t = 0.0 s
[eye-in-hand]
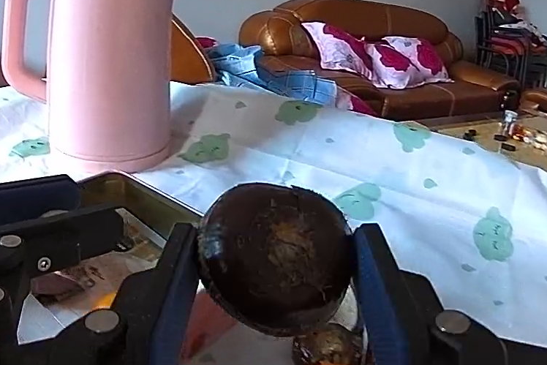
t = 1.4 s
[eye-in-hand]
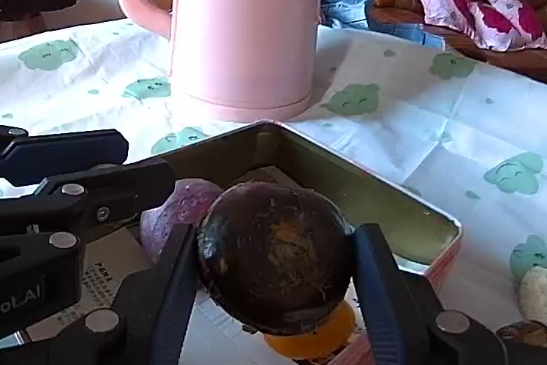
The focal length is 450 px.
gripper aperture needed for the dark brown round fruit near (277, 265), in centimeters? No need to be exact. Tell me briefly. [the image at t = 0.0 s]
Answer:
Around 4 cm, I'd say.
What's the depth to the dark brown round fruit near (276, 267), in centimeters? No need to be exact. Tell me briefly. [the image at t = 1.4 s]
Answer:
Roughly 10 cm.
